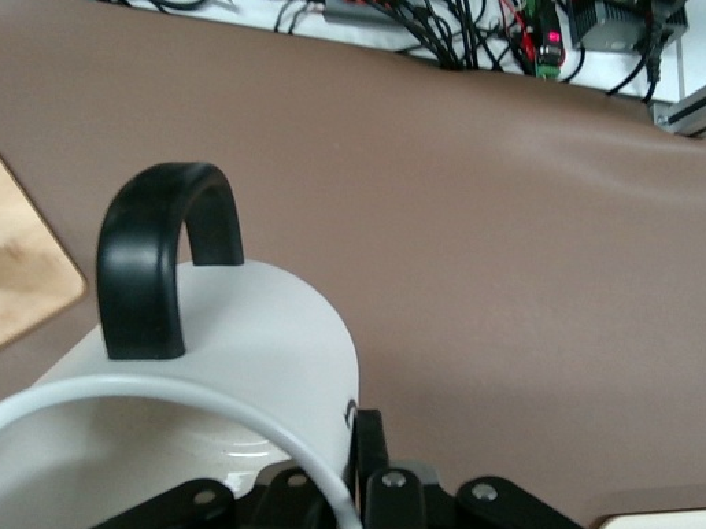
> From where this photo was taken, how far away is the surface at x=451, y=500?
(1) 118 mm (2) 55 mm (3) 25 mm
1
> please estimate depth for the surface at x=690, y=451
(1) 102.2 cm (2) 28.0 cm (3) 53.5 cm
3
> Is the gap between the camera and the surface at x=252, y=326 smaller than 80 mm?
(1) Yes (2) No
2
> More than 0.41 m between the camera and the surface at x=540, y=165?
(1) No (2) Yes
2
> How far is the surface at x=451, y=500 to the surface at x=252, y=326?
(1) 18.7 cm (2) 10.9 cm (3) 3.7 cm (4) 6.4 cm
4
